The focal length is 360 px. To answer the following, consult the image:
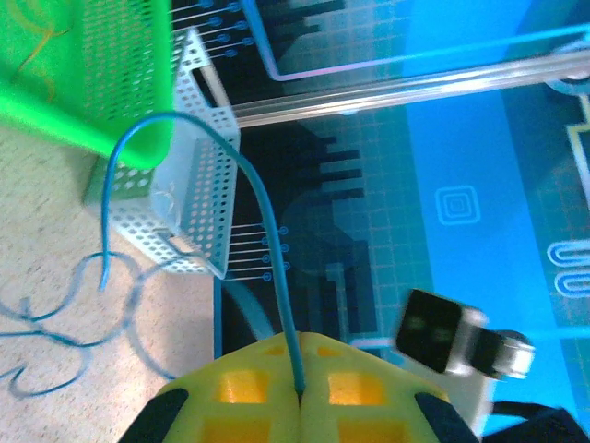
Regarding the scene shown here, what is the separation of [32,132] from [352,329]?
568mm

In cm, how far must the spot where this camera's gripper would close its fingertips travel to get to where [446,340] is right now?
13.3

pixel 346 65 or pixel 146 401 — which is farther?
pixel 346 65

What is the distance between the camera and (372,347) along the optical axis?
0.656 metres

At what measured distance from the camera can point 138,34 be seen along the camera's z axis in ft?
1.206

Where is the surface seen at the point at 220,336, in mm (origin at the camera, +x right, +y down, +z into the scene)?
(-146, 227, 706)

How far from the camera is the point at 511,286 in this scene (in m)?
0.637

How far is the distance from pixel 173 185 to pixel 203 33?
0.267 metres

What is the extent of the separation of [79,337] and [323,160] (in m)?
0.559

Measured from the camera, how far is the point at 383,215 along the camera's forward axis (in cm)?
71.4

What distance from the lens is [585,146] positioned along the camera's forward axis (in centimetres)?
66.8

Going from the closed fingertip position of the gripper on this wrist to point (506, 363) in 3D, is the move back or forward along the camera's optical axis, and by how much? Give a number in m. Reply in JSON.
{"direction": "forward", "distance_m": 0.094}

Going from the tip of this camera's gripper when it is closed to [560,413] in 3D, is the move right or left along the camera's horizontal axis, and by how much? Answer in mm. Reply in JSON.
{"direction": "right", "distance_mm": 161}

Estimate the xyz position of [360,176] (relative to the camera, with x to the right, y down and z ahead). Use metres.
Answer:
(0.136, -0.091, 0.743)

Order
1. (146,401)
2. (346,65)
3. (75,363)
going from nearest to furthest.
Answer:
(75,363) → (146,401) → (346,65)

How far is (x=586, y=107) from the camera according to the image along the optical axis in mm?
684

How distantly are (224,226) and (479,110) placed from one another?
56.5 cm

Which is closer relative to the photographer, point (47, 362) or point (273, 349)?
point (273, 349)

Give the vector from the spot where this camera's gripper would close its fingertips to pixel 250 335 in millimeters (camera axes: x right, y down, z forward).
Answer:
(-89, 189, 608)

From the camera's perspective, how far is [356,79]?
73.9 centimetres

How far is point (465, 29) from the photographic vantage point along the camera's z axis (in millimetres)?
621

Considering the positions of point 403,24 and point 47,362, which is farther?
point 403,24

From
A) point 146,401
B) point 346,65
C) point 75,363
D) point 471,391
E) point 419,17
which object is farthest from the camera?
point 346,65

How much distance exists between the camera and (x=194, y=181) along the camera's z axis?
1.982 ft

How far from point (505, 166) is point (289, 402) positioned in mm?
762

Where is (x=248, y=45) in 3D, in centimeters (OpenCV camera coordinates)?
(-8.2, -31.0, 63.3)

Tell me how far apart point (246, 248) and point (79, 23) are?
48.0cm
